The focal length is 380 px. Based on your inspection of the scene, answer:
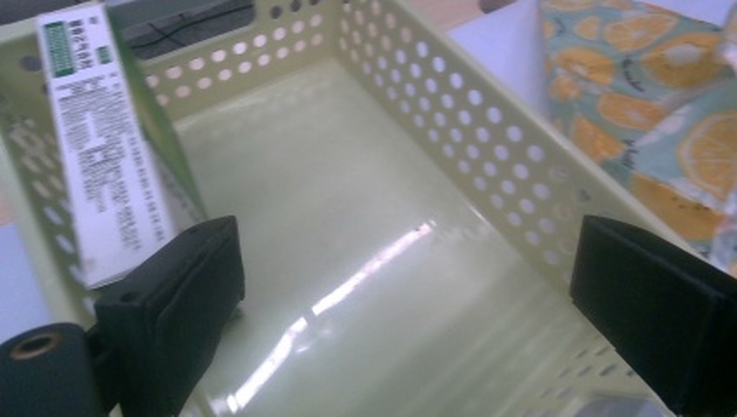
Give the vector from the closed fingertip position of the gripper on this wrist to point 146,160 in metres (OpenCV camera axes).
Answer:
(-0.090, -0.025, 0.022)

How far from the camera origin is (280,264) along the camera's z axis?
221 mm

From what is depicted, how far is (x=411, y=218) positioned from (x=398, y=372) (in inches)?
3.66

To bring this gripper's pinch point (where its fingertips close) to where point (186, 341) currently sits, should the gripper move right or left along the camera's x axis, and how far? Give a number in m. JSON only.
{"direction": "left", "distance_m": 0.042}

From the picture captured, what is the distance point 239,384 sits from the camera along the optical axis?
0.616 ft

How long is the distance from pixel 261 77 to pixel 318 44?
0.051 meters

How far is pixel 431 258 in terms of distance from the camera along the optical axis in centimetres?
23.2

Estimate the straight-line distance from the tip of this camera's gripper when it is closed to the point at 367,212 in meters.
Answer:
0.129

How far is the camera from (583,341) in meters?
0.215

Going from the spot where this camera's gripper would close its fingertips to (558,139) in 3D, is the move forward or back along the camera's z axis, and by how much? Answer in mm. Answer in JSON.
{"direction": "forward", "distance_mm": 67}

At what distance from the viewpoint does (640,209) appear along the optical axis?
16.5cm

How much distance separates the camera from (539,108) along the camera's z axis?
1.007ft

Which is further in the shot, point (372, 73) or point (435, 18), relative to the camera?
point (435, 18)

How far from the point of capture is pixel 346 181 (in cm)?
25.2

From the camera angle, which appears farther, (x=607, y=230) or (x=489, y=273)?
(x=489, y=273)

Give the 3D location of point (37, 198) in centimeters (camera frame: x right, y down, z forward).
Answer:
(-14.0, -0.4, 15.8)

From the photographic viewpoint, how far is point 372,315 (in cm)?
21.2

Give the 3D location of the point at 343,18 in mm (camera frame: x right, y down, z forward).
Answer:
(-18, -137, 271)

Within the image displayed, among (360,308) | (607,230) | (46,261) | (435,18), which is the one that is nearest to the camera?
(607,230)

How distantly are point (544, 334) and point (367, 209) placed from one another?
0.421ft

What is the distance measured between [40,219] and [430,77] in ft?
0.665

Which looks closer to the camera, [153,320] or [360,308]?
[153,320]

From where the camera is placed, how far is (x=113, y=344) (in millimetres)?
57

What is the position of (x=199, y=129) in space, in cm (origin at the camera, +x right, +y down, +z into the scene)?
(-11.7, -5.5, 26.0)

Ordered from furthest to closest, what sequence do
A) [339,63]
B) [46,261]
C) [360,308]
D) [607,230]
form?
[339,63] → [360,308] → [46,261] → [607,230]

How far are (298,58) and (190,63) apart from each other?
79 millimetres

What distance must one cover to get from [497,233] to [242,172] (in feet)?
0.561
